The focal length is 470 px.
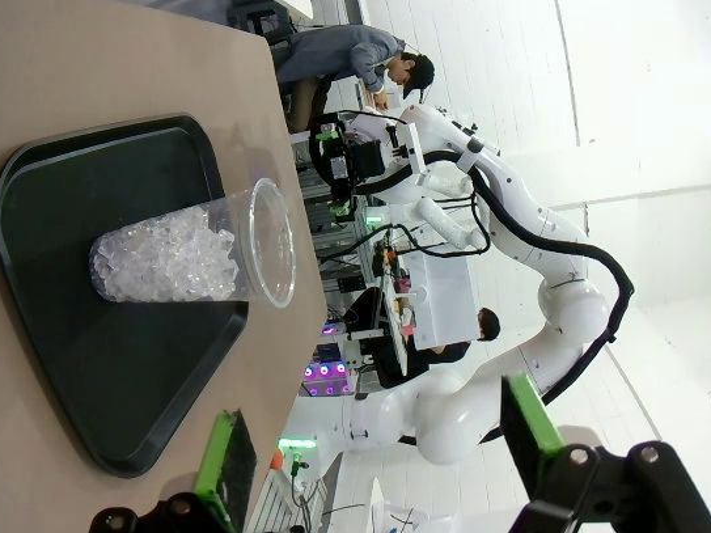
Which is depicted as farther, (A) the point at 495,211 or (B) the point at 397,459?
(B) the point at 397,459

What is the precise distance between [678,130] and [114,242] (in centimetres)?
417.4

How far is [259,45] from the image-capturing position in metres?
0.78

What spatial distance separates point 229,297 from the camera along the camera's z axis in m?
0.32

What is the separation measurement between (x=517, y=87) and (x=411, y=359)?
7.555 feet

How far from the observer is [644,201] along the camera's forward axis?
346.2 centimetres

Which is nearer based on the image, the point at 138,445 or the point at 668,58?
the point at 138,445

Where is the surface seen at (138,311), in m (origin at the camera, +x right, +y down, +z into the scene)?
(-0.195, 0.039, 0.392)

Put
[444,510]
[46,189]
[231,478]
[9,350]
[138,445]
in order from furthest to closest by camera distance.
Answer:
[444,510], [138,445], [46,189], [9,350], [231,478]

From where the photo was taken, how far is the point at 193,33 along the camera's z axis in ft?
1.75

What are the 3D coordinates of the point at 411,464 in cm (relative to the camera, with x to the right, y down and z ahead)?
(41.7, 148.5, 331.7)

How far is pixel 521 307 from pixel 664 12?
3.08 metres

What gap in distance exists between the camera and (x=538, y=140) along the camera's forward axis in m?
3.58

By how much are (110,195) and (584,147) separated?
12.654 ft

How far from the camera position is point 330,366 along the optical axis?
3.03 meters

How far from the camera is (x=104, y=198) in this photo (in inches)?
14.08

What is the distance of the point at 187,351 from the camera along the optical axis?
1.529 ft

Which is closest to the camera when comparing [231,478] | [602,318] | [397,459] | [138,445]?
[231,478]

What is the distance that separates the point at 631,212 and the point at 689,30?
1690 mm

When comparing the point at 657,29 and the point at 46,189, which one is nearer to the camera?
the point at 46,189

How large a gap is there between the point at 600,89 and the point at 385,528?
11.572 feet

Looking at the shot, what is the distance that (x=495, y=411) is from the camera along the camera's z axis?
2.652ft

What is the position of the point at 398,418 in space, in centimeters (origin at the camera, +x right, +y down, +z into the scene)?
(8.5, 30.1, 89.9)
